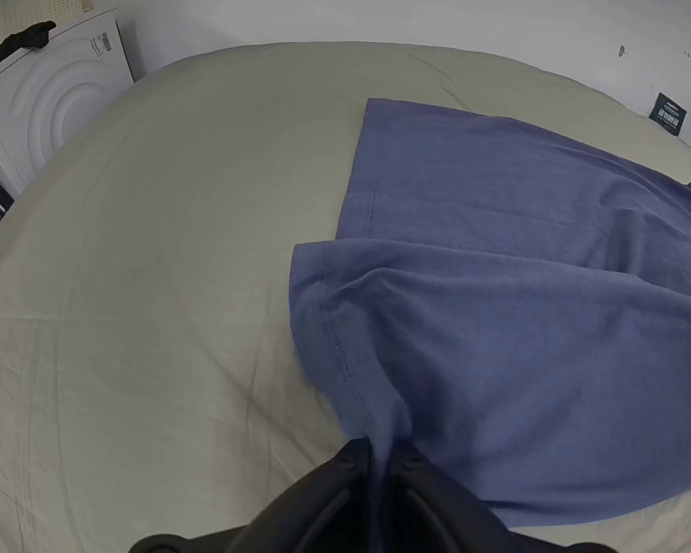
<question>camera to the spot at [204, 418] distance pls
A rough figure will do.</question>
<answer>around 0.12 meters</answer>
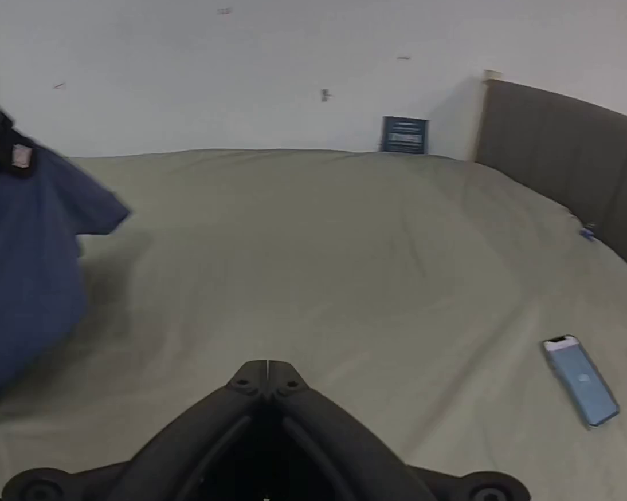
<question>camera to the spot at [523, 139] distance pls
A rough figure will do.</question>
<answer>around 0.81 meters</answer>
